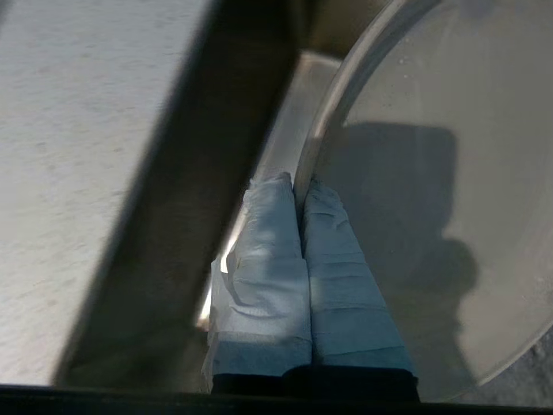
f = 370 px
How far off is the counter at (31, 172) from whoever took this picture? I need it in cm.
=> 24.9
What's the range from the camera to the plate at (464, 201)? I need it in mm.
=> 161
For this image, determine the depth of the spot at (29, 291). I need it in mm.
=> 245
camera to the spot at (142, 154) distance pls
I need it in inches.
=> 9.5
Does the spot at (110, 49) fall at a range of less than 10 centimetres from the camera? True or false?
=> False
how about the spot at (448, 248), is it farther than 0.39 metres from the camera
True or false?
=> False
